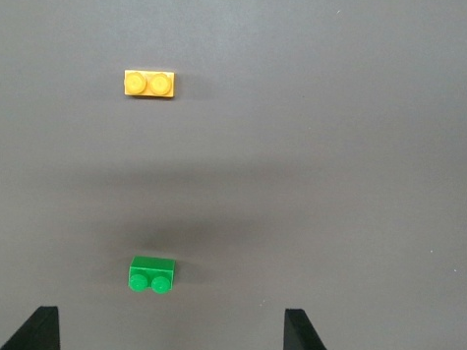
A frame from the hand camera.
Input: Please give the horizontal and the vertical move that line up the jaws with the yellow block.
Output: 6.1 cm left, 14.7 cm up
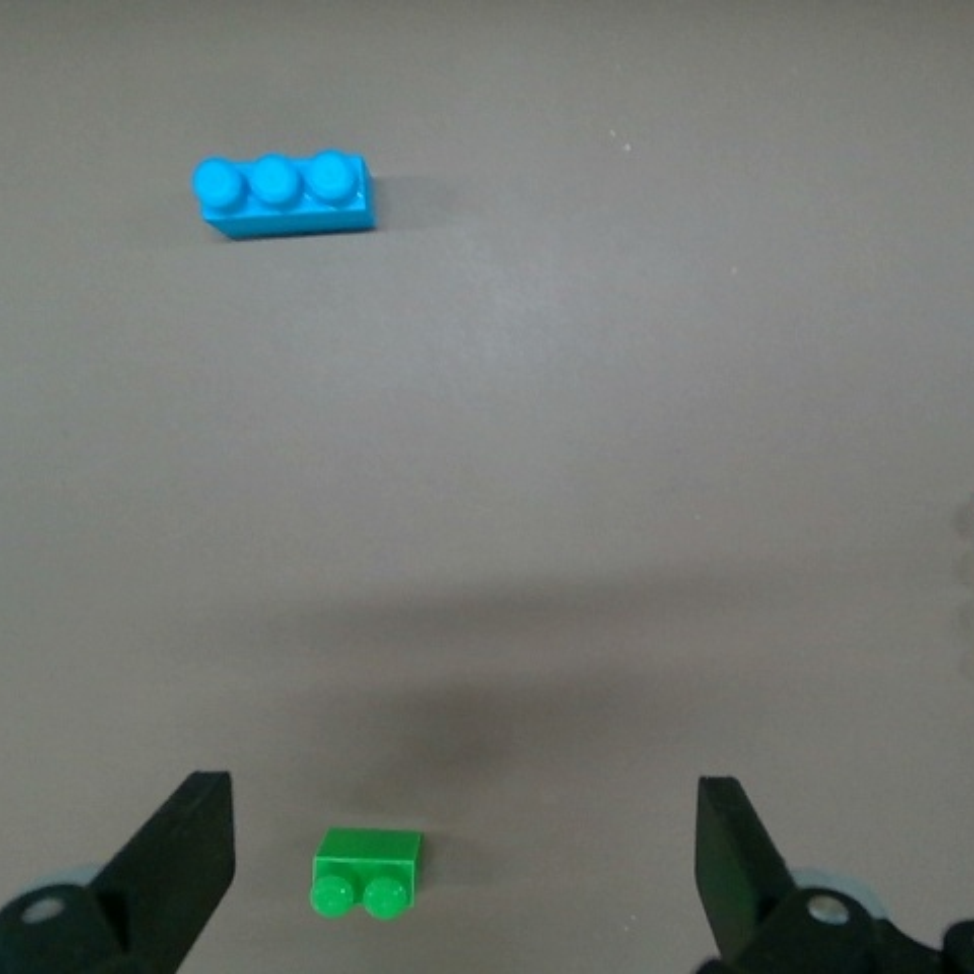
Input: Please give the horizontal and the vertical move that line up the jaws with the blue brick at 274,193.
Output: 12.5 cm left, 20.6 cm up
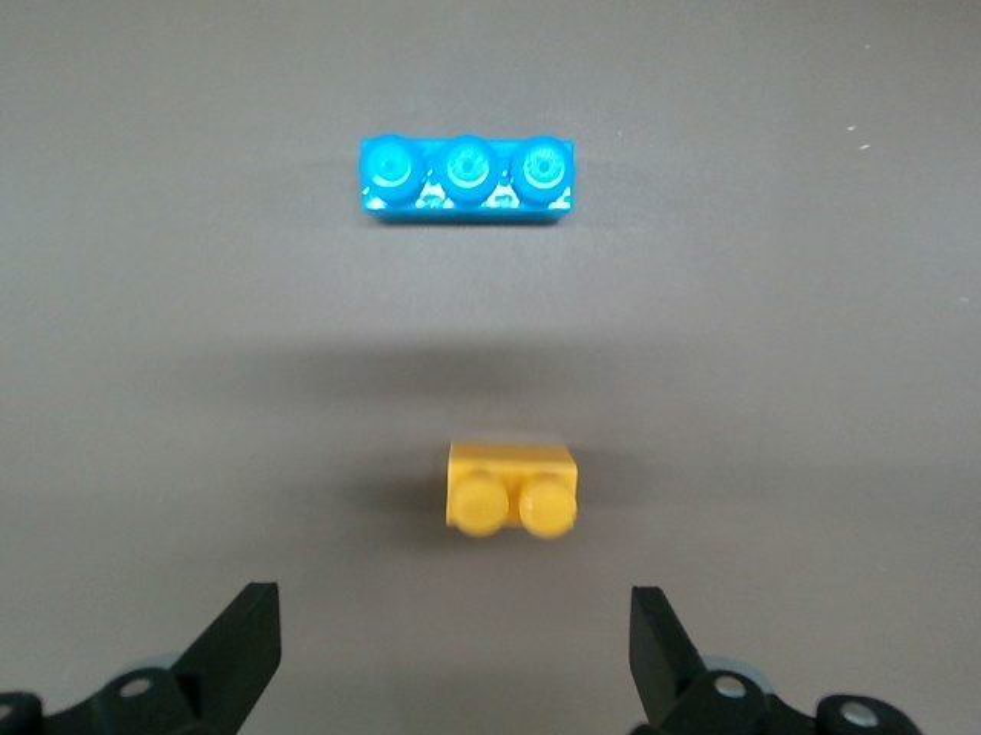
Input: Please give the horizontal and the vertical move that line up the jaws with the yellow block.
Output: 1.2 cm right, 0.1 cm up
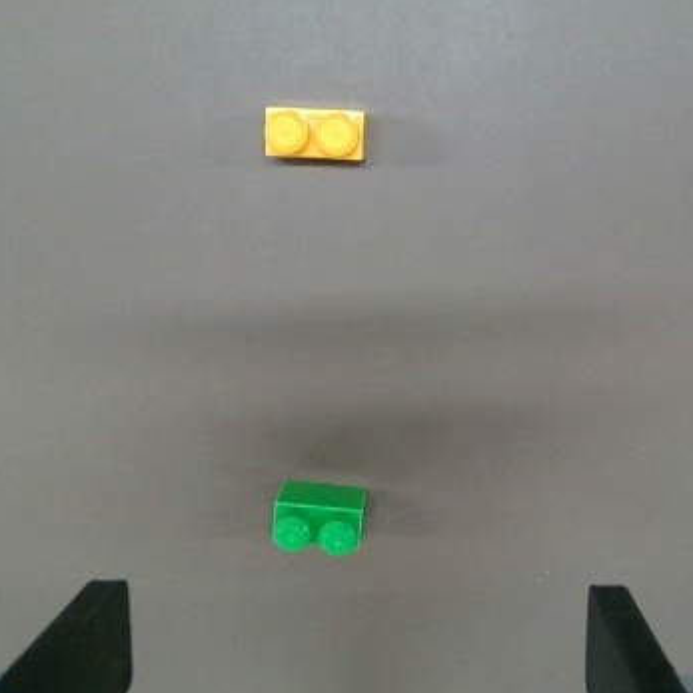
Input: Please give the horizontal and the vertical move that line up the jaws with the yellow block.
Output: 6.2 cm left, 14.5 cm up
